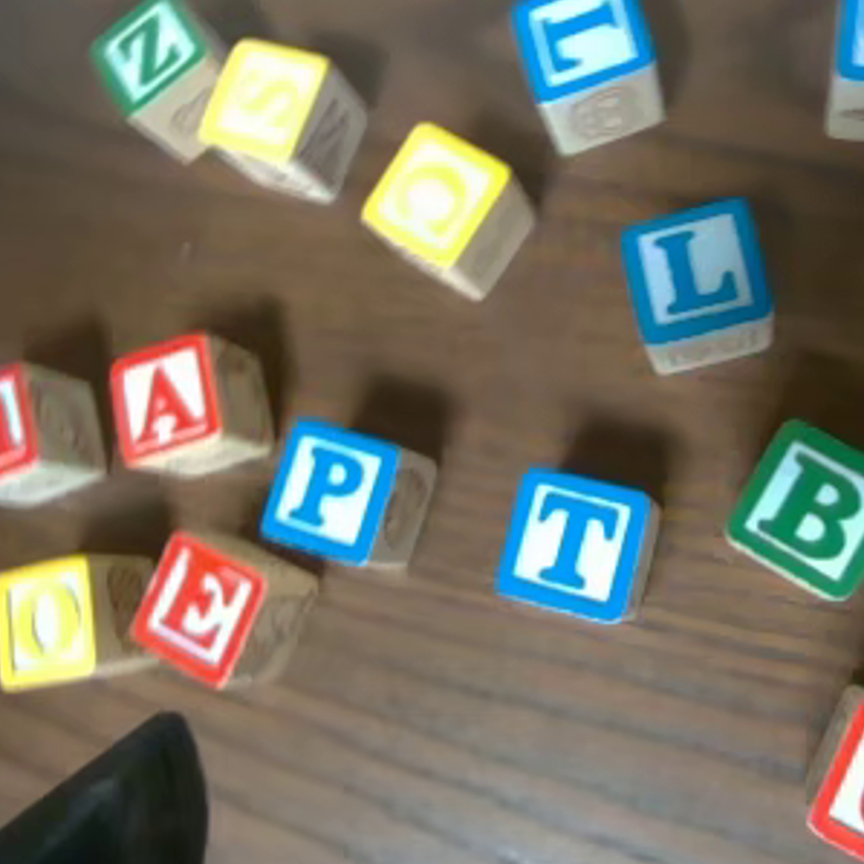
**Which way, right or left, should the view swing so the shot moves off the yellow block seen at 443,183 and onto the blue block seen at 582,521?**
right

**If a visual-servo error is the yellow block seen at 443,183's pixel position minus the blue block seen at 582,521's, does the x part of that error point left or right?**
left

